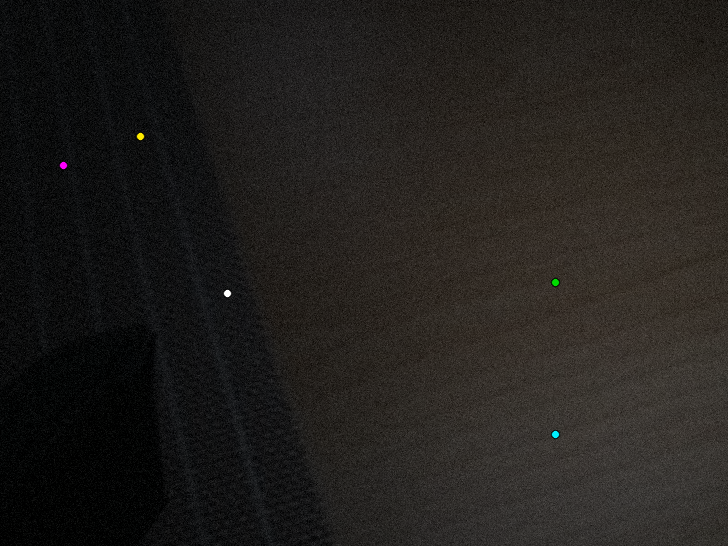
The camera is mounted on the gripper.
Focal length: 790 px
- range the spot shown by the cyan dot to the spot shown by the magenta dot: 15.0 cm
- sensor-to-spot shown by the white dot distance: 19.8 cm
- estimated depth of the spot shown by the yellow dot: 23.4 cm
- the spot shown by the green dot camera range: 21.2 cm
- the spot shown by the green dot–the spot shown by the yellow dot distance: 12.5 cm
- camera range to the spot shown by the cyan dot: 18.2 cm
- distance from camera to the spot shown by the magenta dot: 22.2 cm
